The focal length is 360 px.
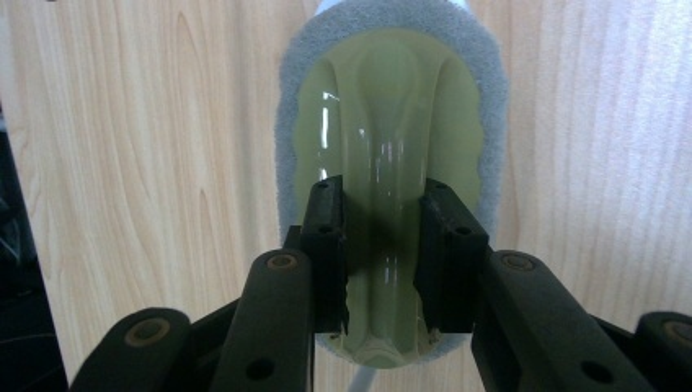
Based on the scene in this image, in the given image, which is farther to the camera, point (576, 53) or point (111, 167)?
point (111, 167)

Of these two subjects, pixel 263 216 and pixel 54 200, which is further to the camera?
pixel 54 200

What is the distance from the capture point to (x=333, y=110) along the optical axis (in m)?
0.104

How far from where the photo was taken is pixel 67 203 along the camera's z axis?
0.268 meters

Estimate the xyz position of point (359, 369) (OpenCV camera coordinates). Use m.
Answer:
(0.008, 0.101, 0.206)

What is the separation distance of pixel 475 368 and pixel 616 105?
135 millimetres

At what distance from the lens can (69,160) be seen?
0.256 meters

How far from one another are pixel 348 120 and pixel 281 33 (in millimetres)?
103

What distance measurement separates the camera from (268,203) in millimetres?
200

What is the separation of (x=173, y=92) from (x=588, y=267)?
9.02 inches

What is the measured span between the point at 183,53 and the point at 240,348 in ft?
0.632

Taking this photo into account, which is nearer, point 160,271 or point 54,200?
point 160,271

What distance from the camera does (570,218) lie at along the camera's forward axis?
0.146 m

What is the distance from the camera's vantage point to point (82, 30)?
221 millimetres

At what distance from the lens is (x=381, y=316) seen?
0.101 meters

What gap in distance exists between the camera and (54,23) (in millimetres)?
228

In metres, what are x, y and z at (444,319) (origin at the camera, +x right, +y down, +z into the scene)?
(0.023, 0.028, 0.081)

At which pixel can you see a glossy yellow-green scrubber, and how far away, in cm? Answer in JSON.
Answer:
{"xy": [392, 98], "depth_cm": 9.4}
